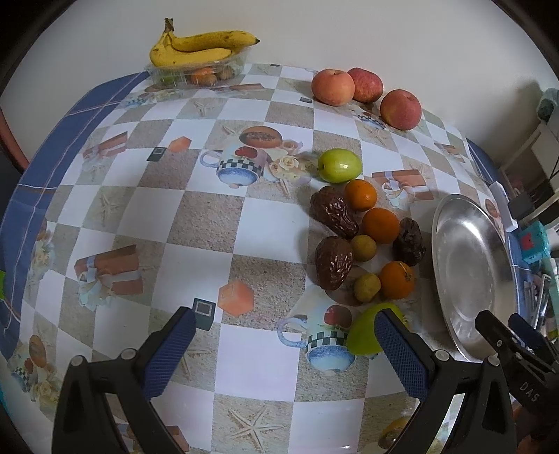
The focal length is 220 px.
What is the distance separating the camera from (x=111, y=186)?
0.20 m

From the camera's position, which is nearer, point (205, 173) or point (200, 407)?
point (200, 407)

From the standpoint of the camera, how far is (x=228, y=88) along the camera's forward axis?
11.41 inches

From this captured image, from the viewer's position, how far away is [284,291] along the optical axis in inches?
7.13

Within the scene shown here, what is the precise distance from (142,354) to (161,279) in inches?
4.71

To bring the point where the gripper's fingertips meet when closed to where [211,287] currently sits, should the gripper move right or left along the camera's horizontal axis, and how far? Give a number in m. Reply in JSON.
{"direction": "left", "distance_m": 0.060}

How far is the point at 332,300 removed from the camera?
18.3cm

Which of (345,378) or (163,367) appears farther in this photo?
(345,378)

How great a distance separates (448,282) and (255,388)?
246mm

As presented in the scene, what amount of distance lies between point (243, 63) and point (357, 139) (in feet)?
0.94

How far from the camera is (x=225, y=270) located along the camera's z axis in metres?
0.18

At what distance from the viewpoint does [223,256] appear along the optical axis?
0.608ft

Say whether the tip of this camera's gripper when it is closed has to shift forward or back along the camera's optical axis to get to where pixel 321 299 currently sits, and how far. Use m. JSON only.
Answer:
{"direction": "forward", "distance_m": 0.052}

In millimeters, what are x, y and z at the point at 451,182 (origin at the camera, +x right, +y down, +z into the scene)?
(280, -105, 266)

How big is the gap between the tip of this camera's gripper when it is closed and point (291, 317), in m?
0.05

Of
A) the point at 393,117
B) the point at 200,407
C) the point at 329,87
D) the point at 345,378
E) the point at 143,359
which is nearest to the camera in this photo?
the point at 143,359

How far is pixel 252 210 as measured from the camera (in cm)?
20.7

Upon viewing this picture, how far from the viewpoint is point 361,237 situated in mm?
188

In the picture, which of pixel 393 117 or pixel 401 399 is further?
pixel 393 117

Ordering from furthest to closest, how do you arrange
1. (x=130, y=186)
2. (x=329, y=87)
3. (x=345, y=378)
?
(x=329, y=87)
(x=130, y=186)
(x=345, y=378)

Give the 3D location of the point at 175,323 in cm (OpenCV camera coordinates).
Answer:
(-5.0, 3.6, 8.6)

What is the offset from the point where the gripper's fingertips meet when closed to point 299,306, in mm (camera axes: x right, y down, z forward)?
(14, 17, 47)

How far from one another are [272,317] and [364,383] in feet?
0.35

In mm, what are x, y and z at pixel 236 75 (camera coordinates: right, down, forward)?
(-91, -331, 314)

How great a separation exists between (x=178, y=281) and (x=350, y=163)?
0.20 meters

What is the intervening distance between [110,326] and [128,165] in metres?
0.20

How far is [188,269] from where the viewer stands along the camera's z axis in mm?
176
